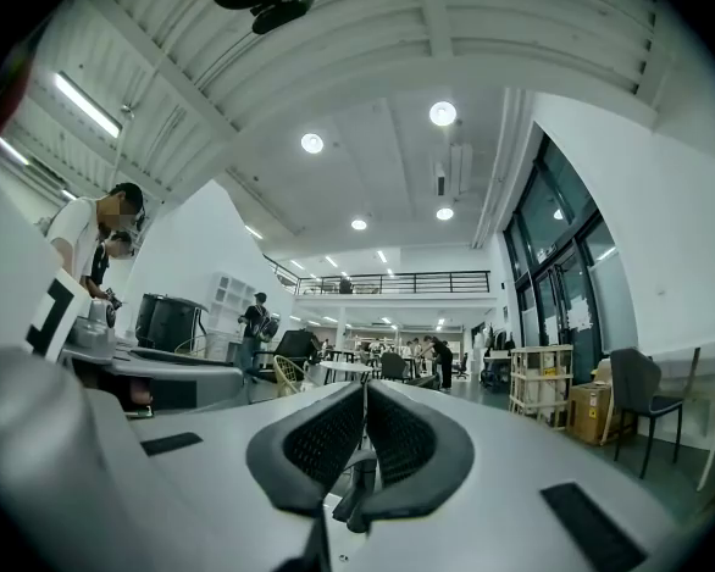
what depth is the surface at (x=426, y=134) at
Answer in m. 3.45 metres
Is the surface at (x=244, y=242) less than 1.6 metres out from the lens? no
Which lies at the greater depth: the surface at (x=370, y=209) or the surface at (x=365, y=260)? the surface at (x=365, y=260)
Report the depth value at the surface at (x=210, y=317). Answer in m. 2.91 metres
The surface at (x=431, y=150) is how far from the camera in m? 3.54 metres
